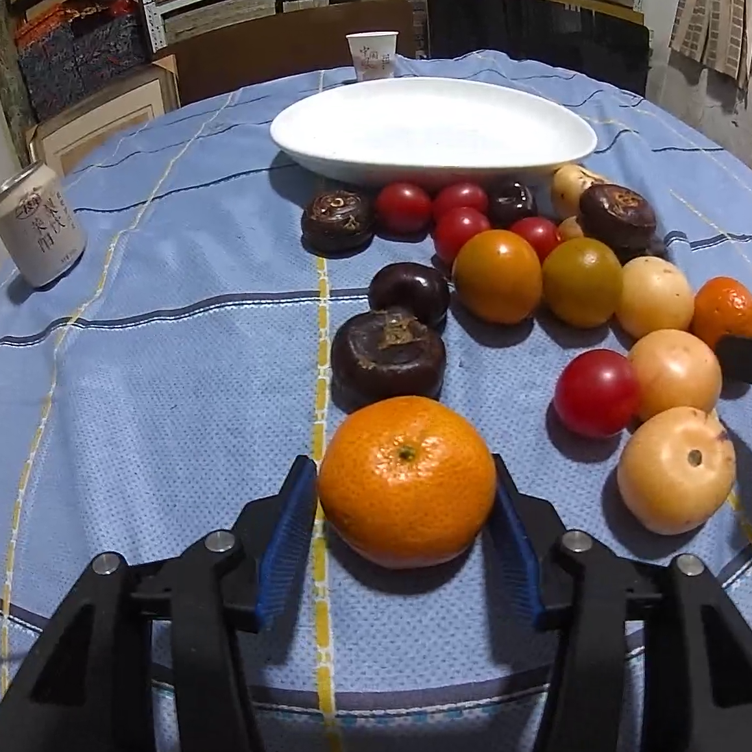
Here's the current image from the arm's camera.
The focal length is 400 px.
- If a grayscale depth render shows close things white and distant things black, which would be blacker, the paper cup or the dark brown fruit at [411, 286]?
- the paper cup
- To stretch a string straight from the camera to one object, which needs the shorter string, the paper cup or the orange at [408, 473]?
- the orange
